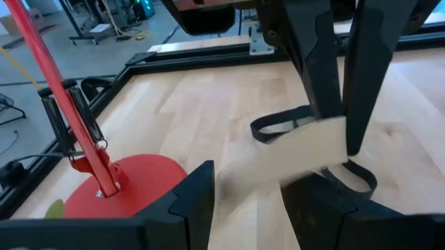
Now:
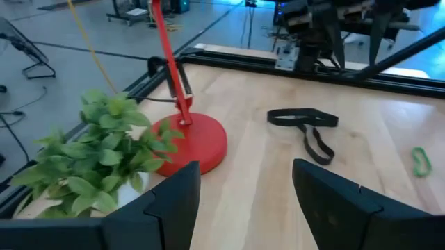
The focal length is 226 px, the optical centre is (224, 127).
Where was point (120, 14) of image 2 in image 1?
[84, 34]
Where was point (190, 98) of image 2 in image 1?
[103, 149]
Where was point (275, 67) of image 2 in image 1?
[250, 52]
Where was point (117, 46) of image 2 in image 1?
[86, 68]
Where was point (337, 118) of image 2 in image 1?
hidden
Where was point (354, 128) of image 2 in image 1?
[385, 118]
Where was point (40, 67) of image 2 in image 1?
[7, 111]
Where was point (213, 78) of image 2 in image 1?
[171, 88]
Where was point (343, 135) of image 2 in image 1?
[375, 136]
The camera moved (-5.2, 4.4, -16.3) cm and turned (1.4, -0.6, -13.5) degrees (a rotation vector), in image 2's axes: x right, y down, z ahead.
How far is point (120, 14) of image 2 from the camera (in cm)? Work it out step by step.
Same point in image 1: (84, 34)
Lens distortion: small
Corrected for the turn = (84, 34) rotated by (-1.4, 0.6, 13.5) degrees = (113, 12)
Shift in x = 113 - 120 = -7 px, too small to triangulate
Estimated depth: about 417.3 cm
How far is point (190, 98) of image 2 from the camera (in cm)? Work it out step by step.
Same point in image 1: (103, 149)
Lens distortion: small
Corrected for the turn = (103, 149) rotated by (-1.4, 0.6, 13.5) degrees = (103, 126)
Shift in x = 103 - 190 = -87 px
Pixels from centre = 103 - 224 = -121 px
Depth = (focal length * move right - pixels from centre * move ahead) / shift = (226 * (-5.2) - (-121) * (-16.3)) / (-87) = (-1175.2 - 1972.3) / (-87) = -3147.5 / (-87) = 36.2 cm
